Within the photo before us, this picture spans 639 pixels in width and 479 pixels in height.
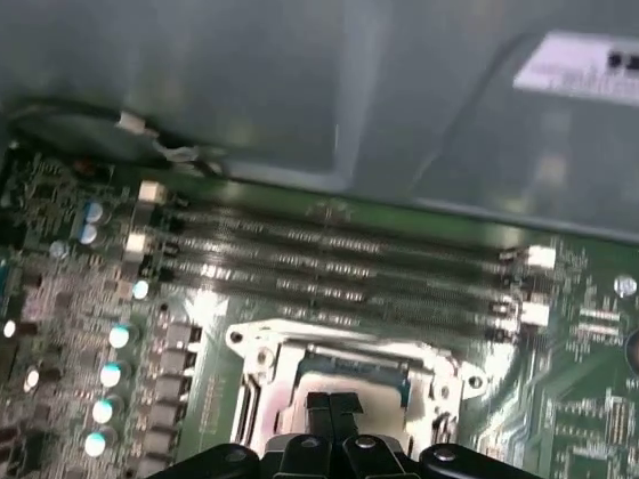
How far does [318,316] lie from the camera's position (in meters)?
0.181

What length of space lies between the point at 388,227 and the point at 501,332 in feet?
0.195

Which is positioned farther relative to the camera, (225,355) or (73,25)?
(225,355)

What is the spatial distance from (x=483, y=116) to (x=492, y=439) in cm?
13.1

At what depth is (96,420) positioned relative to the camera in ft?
0.583

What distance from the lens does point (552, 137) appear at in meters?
0.107

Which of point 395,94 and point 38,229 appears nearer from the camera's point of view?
point 395,94

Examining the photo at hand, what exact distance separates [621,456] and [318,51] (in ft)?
0.609

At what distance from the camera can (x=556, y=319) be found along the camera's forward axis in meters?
0.181

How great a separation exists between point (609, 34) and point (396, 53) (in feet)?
0.108

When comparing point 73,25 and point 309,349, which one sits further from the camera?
point 309,349

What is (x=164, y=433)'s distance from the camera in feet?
0.570

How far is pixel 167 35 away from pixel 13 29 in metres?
0.039

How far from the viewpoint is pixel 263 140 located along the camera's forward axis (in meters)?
0.151

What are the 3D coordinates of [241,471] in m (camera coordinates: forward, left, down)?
(0.101, 0.018, 0.053)

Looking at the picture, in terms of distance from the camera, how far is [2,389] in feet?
0.593

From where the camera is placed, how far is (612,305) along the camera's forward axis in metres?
0.181

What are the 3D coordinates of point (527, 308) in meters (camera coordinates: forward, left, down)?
(0.165, -0.075, 0.025)

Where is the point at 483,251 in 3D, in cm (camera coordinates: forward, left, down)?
(18.2, -6.5, 0.5)

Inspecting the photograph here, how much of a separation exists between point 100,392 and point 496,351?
0.160 metres

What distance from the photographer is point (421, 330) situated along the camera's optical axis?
18.0cm
